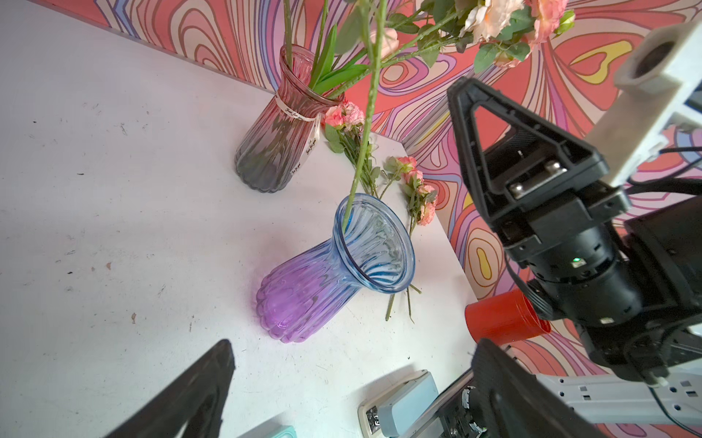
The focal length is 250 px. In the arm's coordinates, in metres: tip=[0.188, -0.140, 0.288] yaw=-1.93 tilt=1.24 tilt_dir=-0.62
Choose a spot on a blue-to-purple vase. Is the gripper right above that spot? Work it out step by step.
Blue-to-purple vase: at (323, 280)
Spot straight below the gripper: (194, 407)
Offset right in the image ≈ 0.060 m
Offset up in the image ≈ 0.097 m
Image right, in the arm's axes = (cos(yaw), sin(yaw)) = (cos(-1.93), sin(-1.93)) = (-0.352, -0.936)
Image up, in the arm's axes = (-sin(yaw), cos(yaw)) = (0.936, -0.352)
Move = offset right × image right + offset up × image up = 0.060 × (-0.352, -0.936) + 0.097 × (0.936, -0.352) = (0.070, -0.090) m
Goal = tip + move = (0.188, -0.140) + (0.070, -0.090) = (0.258, -0.230) m
Length of the move = √(0.070² + (-0.090)²) = 0.114 m
Lined up (within 0.02 m)? 0.114 ≥ 0.02, so no
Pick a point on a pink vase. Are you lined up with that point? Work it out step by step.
Pink vase: at (277, 144)
Spot straight below the gripper: (194, 407)
Offset right in the image ≈ -0.016 m (measured in the arm's xy plane; from this camera angle, the point appears right of the landing spot)
Offset up in the image ≈ 0.303 m
Image right, in the arm's axes = (cos(yaw), sin(yaw)) = (cos(-1.93), sin(-1.93)) = (-0.352, -0.936)
Image up, in the arm's axes = (-sin(yaw), cos(yaw)) = (0.936, -0.352)
Move = offset right × image right + offset up × image up = -0.016 × (-0.352, -0.936) + 0.303 × (0.936, -0.352) = (0.289, -0.092) m
Goal = tip + move = (0.188, -0.140) + (0.289, -0.092) = (0.477, -0.232) m
Length of the move = √(0.289² + (-0.092)²) = 0.303 m
Lined up (within 0.02 m)? 0.303 ≥ 0.02, so no
